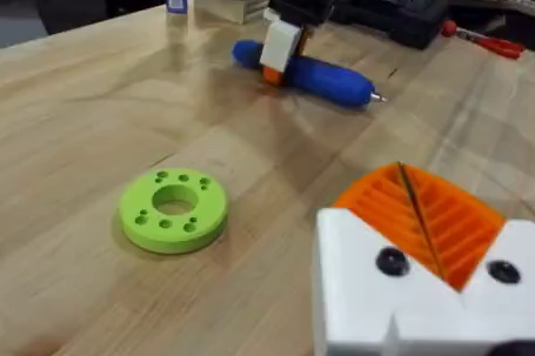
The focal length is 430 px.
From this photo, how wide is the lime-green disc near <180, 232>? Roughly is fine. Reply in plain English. To fit around the lime-green disc near <180, 232>, the fingers should spread 9 cm.
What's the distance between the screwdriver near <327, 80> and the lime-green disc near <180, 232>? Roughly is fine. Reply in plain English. Taking depth into account, the screwdriver near <327, 80> and the lime-green disc near <180, 232> are 30 cm apart.
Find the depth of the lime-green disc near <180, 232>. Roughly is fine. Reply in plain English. Along the camera's viewing axis, the lime-green disc near <180, 232> is 34 cm out.
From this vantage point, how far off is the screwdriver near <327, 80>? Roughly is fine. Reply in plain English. The depth of the screwdriver near <327, 80> is 55 cm.
